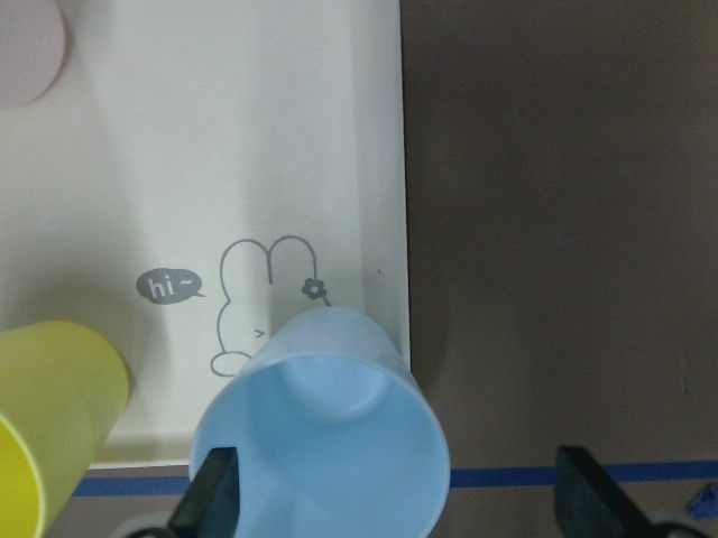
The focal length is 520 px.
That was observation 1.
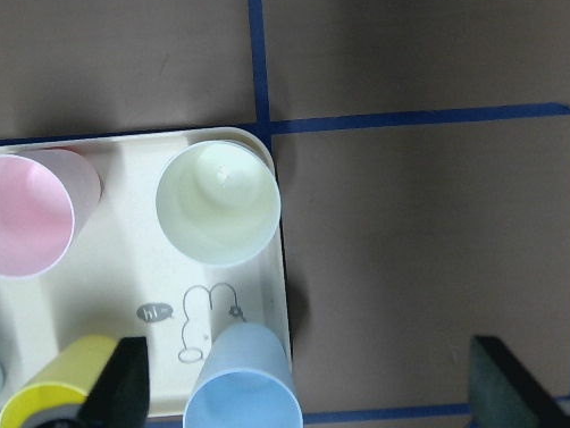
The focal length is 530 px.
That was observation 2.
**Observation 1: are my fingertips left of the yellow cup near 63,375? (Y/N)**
N

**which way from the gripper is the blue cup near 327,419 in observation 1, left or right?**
left

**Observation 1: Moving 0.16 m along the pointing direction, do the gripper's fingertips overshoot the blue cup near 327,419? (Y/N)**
Y

